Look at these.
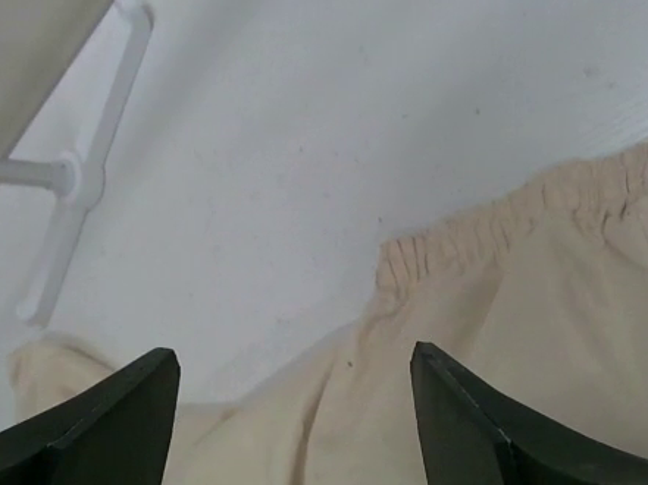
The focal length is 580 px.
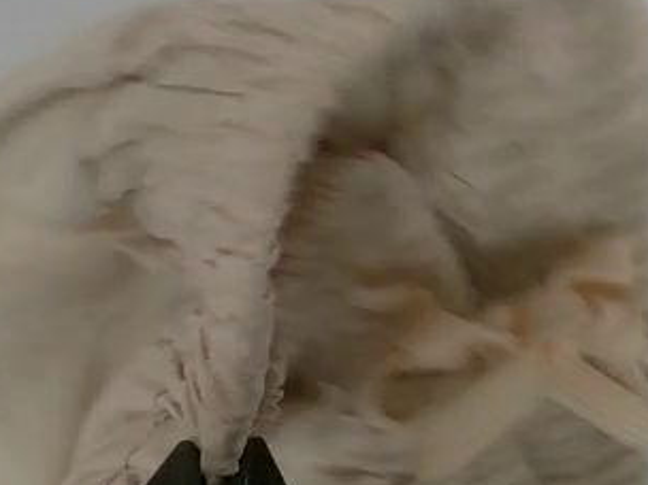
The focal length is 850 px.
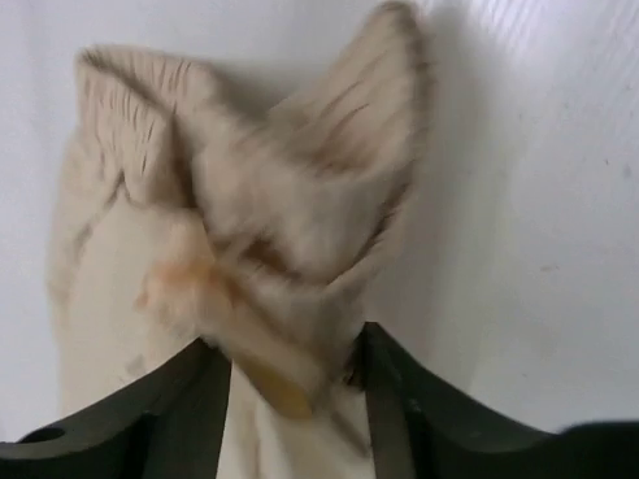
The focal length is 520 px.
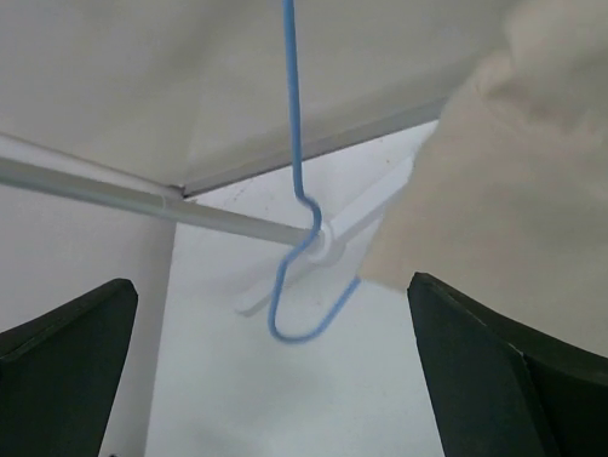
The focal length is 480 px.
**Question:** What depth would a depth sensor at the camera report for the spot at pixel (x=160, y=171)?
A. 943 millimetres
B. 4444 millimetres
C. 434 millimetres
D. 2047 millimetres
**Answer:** A

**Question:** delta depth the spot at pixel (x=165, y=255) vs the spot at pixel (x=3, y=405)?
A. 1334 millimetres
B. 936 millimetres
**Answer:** B

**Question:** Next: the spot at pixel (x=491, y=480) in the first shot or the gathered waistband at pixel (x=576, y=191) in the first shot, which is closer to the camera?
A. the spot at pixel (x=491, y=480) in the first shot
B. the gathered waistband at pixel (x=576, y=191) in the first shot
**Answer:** A

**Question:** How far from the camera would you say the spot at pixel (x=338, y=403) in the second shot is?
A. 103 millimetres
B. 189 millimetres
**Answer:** B

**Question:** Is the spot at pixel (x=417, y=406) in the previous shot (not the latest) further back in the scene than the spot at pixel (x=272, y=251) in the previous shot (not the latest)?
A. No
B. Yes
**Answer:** A

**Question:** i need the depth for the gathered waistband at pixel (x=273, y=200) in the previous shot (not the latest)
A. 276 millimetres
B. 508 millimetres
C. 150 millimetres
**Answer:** C

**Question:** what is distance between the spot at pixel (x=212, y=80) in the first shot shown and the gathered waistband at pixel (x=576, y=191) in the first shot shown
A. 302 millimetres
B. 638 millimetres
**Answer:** A

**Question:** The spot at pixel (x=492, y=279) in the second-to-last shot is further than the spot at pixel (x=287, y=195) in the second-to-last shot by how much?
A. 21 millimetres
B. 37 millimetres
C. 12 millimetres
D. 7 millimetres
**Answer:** B

